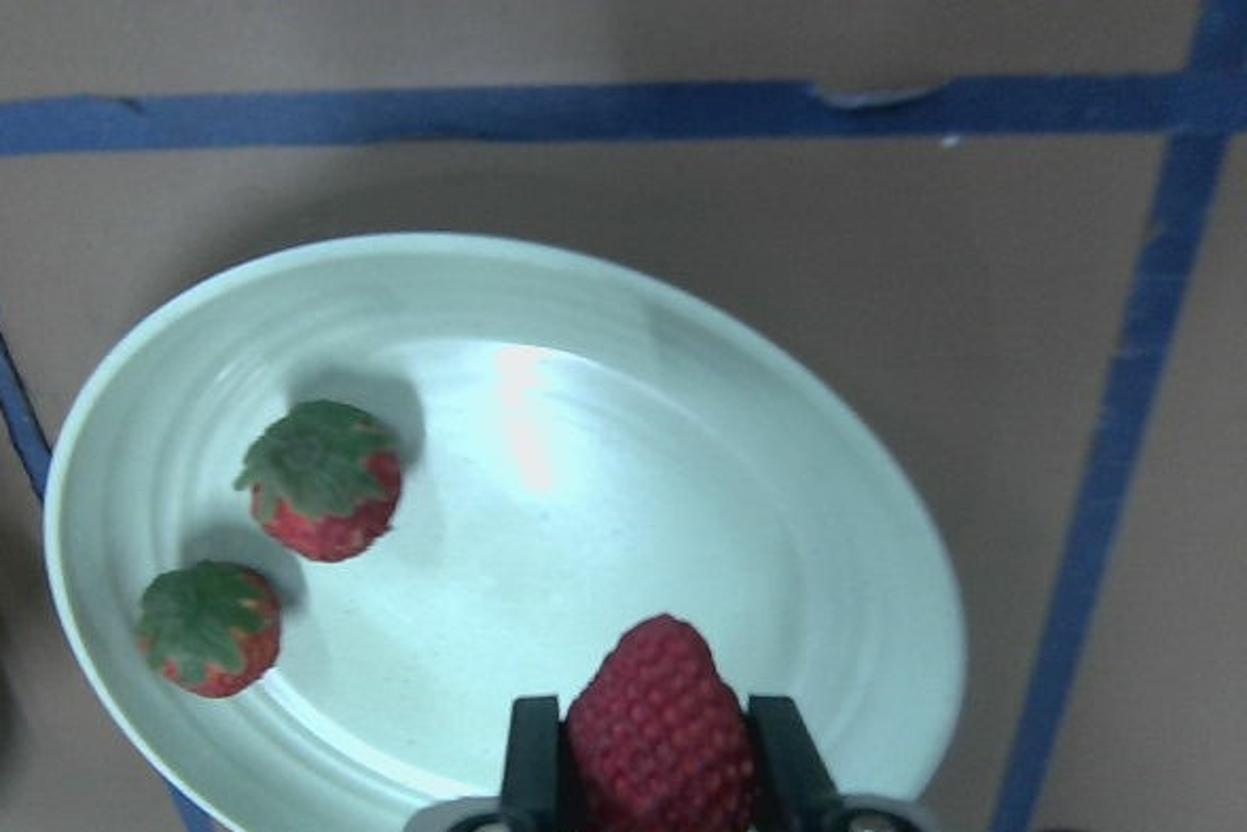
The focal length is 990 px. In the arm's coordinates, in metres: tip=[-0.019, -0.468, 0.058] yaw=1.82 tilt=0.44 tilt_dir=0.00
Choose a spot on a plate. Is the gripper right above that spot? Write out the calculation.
Plate: pixel (619, 456)
Spot straight below the gripper: (657, 745)
Error right in the image ≈ -0.013 m
Error up in the image ≈ 0.011 m
Image right, in the arm's axes = (cos(yaw), sin(yaw)) = (cos(1.82), sin(1.82)) = (-0.247, 0.969)
Image up, in the arm's axes = (-sin(yaw), cos(yaw)) = (-0.969, -0.247)
Move = error right × image right + error up × image up = -0.013 × (-0.247, 0.969) + 0.011 × (-0.969, -0.247) = (-0.007, -0.015) m
Target = tip + move = (-0.019, -0.468) + (-0.007, -0.015) = (-0.026, -0.483) m
Distance to move = √((-0.007)² + (-0.015)²) = 0.017 m
Lined up (within 0.02 m)? 0.017 < 0.02, so yes
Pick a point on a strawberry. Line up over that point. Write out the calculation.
Strawberry: pixel (657, 729)
Spot straight below the gripper: (657, 745)
Error right in the image ≈ 0.001 m
Error up in the image ≈ 0.020 m
Image right, in the arm's axes = (cos(yaw), sin(yaw)) = (cos(1.82), sin(1.82)) = (-0.247, 0.969)
Image up, in the arm's axes = (-sin(yaw), cos(yaw)) = (-0.969, -0.247)
Move = error right × image right + error up × image up = 0.001 × (-0.247, 0.969) + 0.020 × (-0.969, -0.247) = (-0.020, -0.004) m
Target = tip + move = (-0.019, -0.468) + (-0.020, -0.004) = (-0.039, -0.472) m
Distance to move = √((-0.020)² + (-0.004)²) = 0.02040 m
Lined up already (within 0.02 m)? 0.02040 ≥ 0.02, so no
